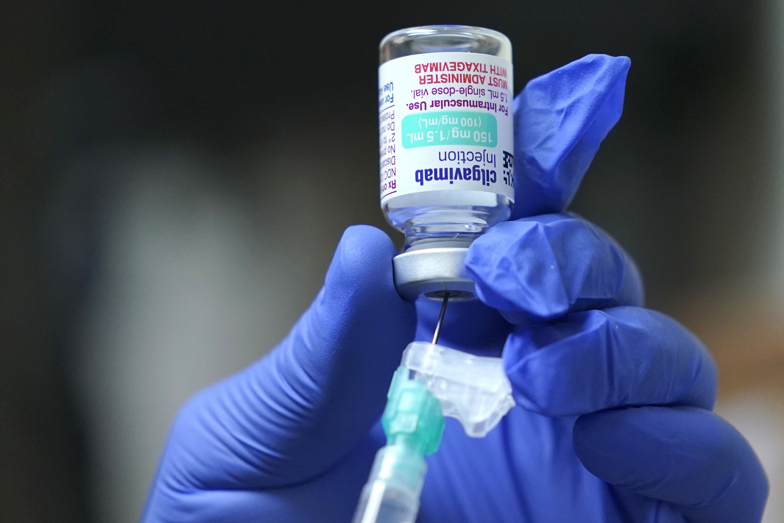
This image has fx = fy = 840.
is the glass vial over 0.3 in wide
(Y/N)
Y

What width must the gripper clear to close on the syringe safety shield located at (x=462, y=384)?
Approx. 0.4 in

